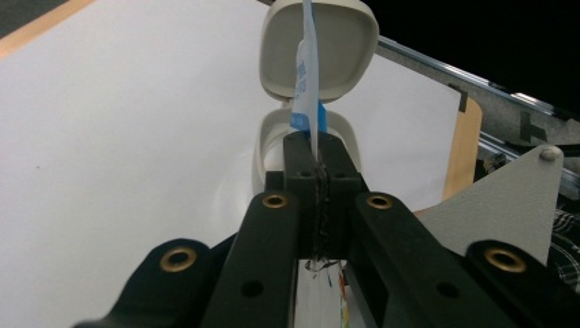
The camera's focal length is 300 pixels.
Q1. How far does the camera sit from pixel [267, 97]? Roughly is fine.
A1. Depth: 36 cm.

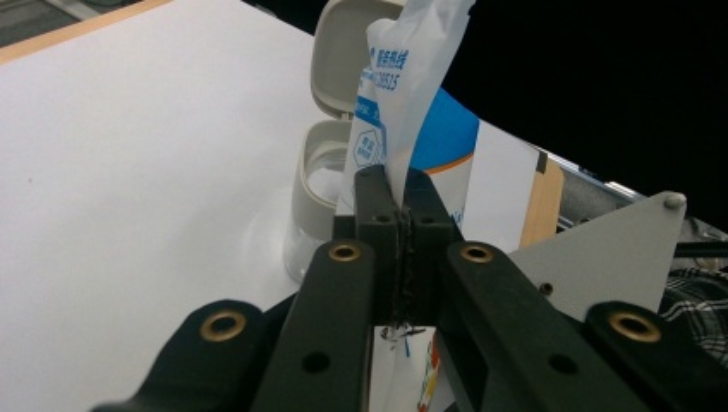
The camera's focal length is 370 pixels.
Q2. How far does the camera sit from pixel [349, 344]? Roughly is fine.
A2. Depth: 5 cm.

